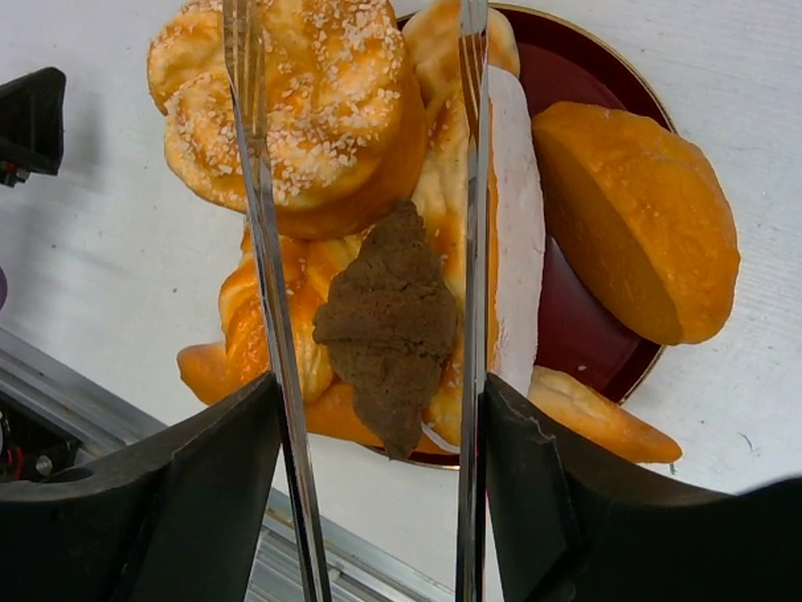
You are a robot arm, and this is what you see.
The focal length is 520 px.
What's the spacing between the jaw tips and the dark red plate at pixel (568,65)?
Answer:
0.279 m.
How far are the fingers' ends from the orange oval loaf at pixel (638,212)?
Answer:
0.157 m.
